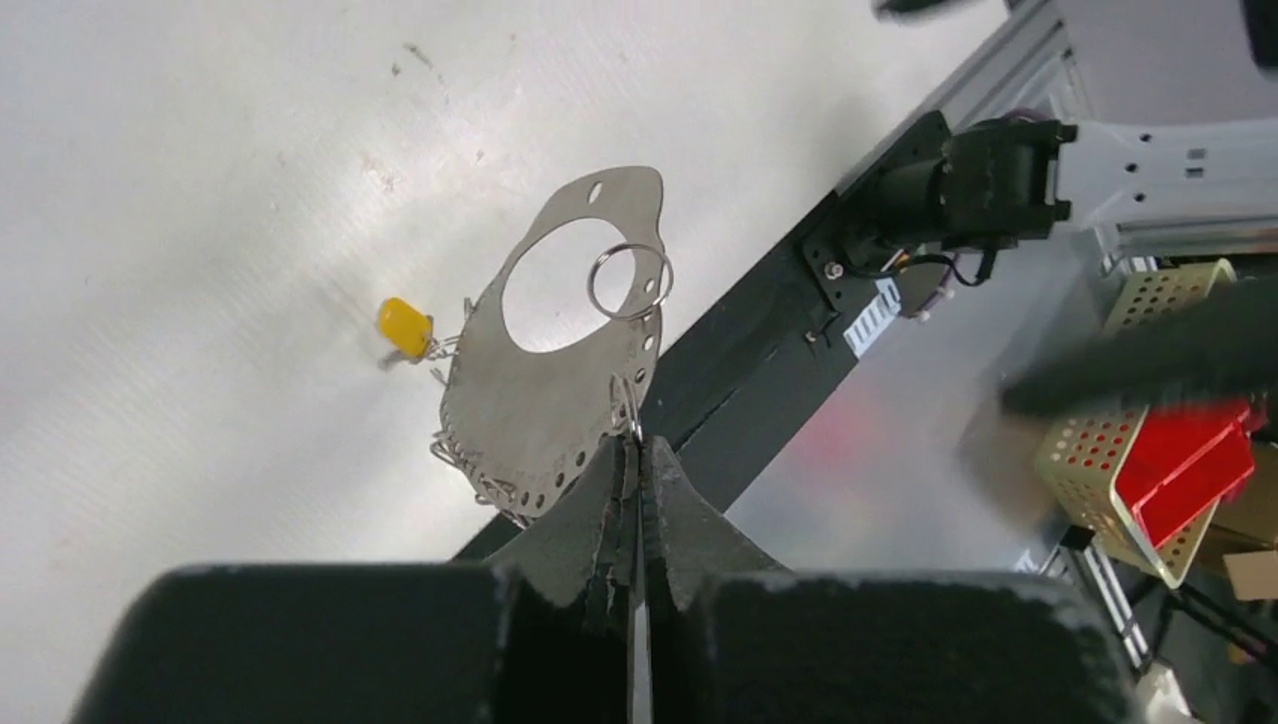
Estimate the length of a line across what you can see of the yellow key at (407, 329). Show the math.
Actual size ≈ 3.1 cm
Edge pixels: (379, 312), (429, 343)
Apparent size = √((429 - 379)² + (343 - 312)²) = 59 px
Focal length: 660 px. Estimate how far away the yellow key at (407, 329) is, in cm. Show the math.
Depth = focal length · actual size / apparent size = 660 · 3.1 / 59 = 34.7 cm
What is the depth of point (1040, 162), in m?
0.398
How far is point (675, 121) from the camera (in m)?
0.439
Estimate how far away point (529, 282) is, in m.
0.402
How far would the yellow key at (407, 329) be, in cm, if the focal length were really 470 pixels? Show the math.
Depth = focal length · actual size / apparent size = 470 · 3.1 / 59 = 24.7 cm
